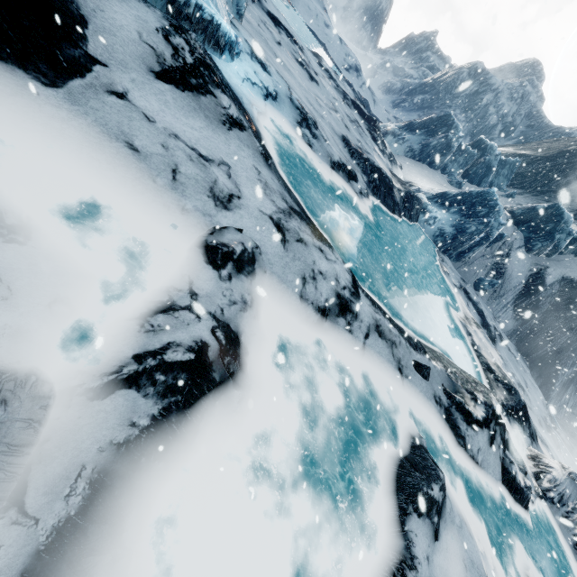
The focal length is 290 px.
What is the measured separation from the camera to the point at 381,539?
4238 millimetres

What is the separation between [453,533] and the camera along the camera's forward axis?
538 cm

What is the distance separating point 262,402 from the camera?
391cm

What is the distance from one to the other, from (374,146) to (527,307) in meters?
21.0

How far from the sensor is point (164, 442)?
2.72 m

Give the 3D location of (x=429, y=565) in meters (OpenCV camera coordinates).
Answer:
(2.14, 4.21, 4.38)

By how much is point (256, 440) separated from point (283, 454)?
53 cm

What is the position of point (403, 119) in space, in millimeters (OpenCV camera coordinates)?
(26297, -38672, 66000)

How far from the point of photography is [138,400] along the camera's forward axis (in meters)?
2.64

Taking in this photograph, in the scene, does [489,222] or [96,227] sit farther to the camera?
[489,222]

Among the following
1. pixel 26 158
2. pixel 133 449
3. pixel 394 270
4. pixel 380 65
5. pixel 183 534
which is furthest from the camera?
pixel 380 65

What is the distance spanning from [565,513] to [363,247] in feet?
41.0

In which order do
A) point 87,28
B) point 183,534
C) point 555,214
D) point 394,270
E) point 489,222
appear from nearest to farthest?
point 183,534
point 87,28
point 394,270
point 489,222
point 555,214

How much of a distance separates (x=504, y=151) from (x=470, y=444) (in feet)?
161

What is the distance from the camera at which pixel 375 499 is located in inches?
182

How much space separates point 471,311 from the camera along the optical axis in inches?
791

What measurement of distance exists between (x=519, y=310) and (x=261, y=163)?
31.1 m

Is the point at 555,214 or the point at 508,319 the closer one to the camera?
the point at 508,319

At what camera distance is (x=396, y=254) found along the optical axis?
14.1 m

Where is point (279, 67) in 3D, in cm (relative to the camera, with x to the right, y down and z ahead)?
(-44, -1033, 1347)

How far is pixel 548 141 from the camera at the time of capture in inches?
1774

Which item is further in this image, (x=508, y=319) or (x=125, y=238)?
(x=508, y=319)

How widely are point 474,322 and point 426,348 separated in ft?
38.6
